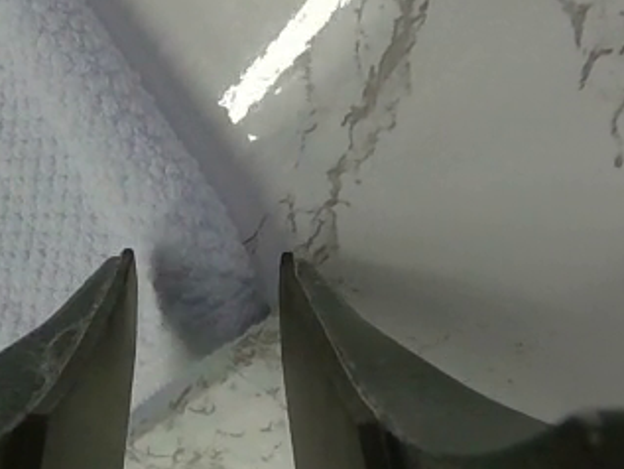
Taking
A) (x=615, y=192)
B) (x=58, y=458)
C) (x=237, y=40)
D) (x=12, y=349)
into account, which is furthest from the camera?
(x=237, y=40)

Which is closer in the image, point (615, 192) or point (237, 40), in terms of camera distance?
point (615, 192)

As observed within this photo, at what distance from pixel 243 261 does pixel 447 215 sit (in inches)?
1.67

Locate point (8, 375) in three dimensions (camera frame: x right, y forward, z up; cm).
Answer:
(-3.6, 8.9, -1.7)

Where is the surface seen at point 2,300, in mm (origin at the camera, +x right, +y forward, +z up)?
(-78, 188, -17)

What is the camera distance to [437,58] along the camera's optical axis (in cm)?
13.4

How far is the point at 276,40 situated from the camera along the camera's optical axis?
14.6 cm

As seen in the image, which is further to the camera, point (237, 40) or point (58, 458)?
point (237, 40)

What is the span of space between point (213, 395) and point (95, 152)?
6.0cm

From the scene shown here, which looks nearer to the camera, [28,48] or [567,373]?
[567,373]

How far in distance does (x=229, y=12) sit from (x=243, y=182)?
1.34 inches

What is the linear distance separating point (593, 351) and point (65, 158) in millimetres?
116

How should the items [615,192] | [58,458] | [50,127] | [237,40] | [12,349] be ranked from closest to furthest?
[58,458] → [12,349] → [615,192] → [237,40] → [50,127]

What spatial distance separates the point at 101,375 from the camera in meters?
0.10

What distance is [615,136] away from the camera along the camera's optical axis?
0.410 feet

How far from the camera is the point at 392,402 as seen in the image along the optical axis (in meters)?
0.09

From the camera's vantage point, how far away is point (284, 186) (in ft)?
0.50

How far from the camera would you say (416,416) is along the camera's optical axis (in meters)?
0.08

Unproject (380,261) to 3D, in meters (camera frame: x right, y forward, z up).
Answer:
(0.012, 0.147, -0.005)

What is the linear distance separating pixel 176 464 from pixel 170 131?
0.259 feet

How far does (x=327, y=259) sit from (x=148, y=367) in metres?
0.05

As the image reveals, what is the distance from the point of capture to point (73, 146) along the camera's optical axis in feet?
0.55

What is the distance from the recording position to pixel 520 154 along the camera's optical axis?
0.432ft
